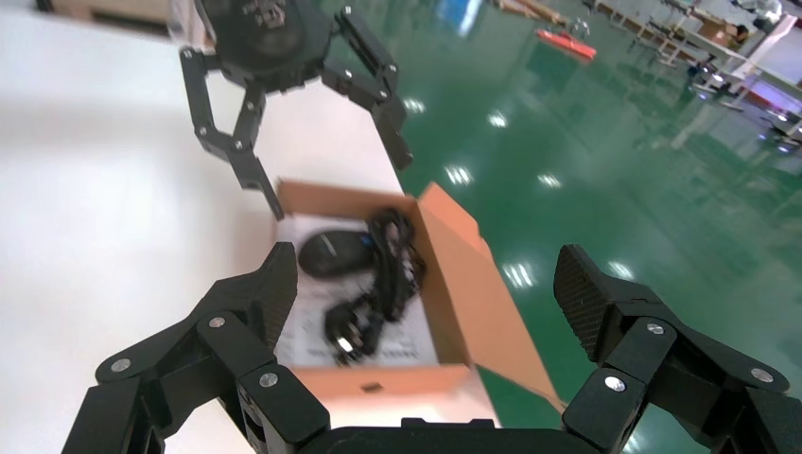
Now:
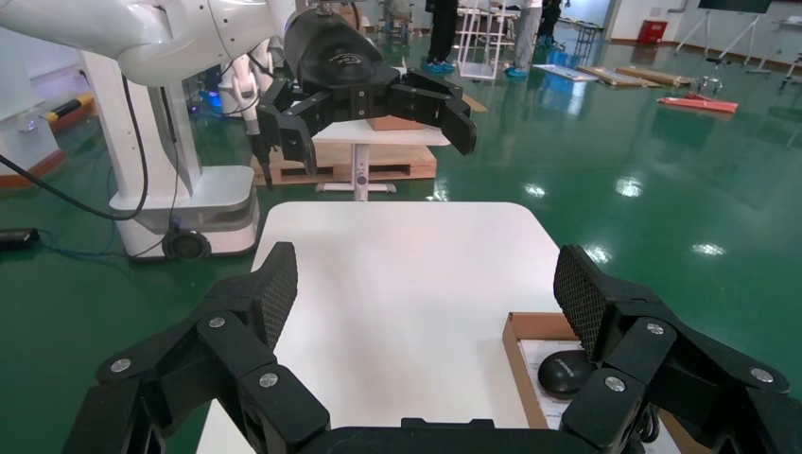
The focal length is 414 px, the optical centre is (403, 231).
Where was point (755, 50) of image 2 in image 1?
[620, 6]
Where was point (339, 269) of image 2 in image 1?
[69, 108]
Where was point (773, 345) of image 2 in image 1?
hidden
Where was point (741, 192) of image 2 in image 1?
[580, 130]
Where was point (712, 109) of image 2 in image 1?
[576, 51]
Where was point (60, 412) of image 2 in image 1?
out of view
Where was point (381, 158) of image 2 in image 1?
hidden
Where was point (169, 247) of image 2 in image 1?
out of view
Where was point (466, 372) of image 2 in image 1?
[209, 247]
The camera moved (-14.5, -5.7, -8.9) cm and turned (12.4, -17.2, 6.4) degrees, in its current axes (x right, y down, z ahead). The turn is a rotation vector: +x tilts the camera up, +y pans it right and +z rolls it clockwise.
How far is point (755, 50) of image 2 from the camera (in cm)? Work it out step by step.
Match in image 1: (620, 6)
Lens distortion: small
Corrected for the turn = (620, 6) rotated by (-12.4, 17.2, -6.4) degrees = (749, 46)
Parallax in x = 749 - 755 = -6 px, too small to triangulate
Estimated depth ≈ 576.7 cm
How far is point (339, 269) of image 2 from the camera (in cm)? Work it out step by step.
Match in image 1: (69, 108)
Lens distortion: small
Corrected for the turn = (69, 108) rotated by (-12.4, 17.2, -6.4) degrees = (240, 238)
Parallax in x = 240 - 339 = -99 px
Pixels from centre = 240 - 403 = -163 px
Depth = (focal length × move right - pixels from centre × move ahead) / parallax = (414 × (-14.5) - (-163) × (-8.9)) / (-99) = (-6003 - 1450.7) / (-99) = -7453.7 / (-99) = 75.3 cm
